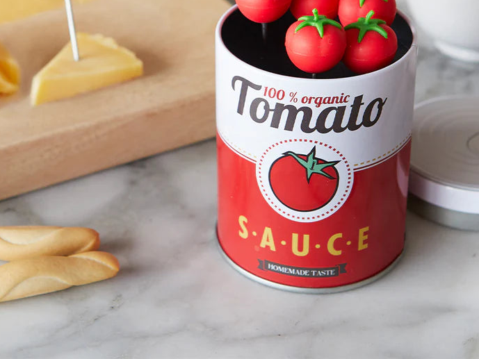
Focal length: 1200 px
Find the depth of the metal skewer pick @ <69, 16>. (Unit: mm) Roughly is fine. ~508 mm
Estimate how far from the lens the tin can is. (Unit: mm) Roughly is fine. ~400 mm
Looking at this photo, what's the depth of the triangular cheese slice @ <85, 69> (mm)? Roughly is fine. ~511 mm
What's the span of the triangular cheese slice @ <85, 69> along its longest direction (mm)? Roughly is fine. ~46 mm
